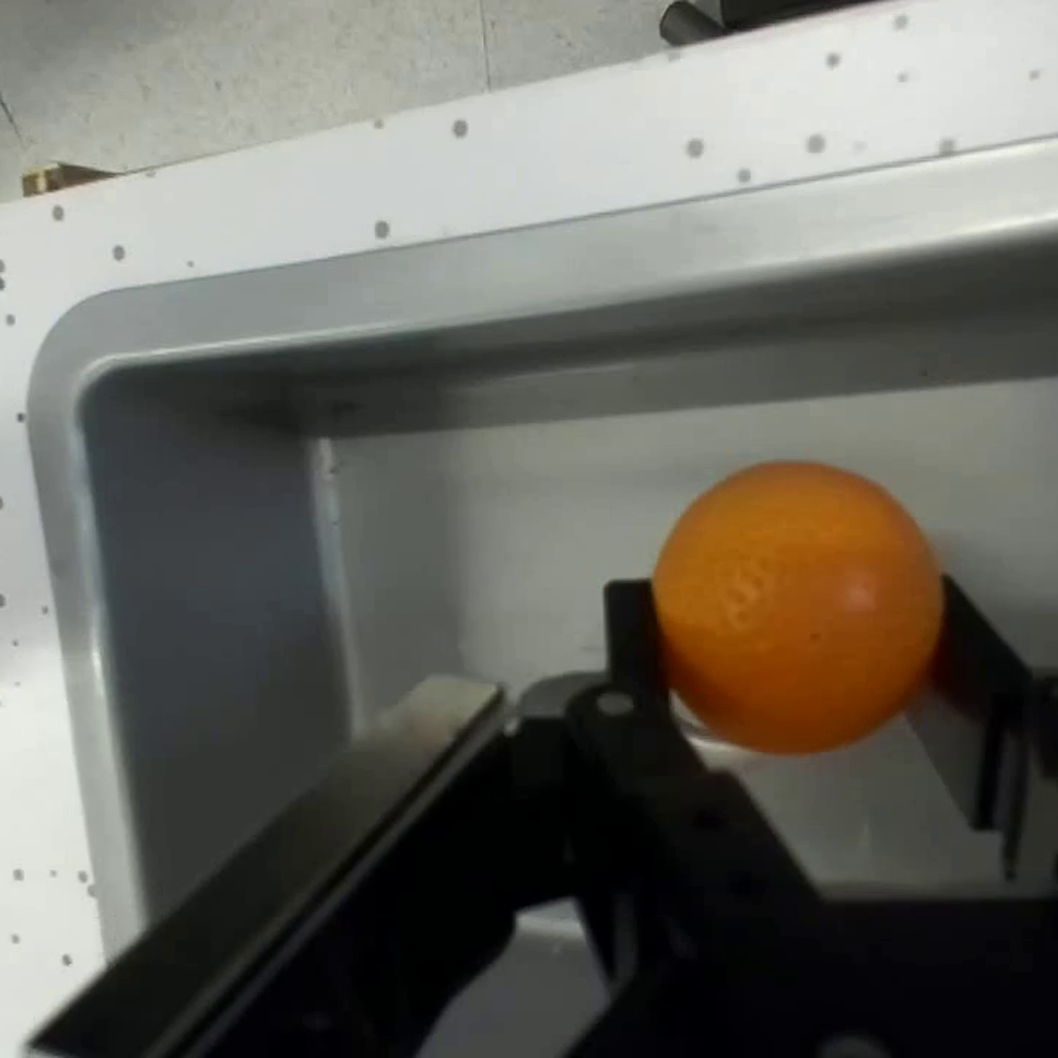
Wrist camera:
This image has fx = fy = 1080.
To pick up the round orange toy seen at [795, 582], how wide is it across (metres)? Number only.

0.040

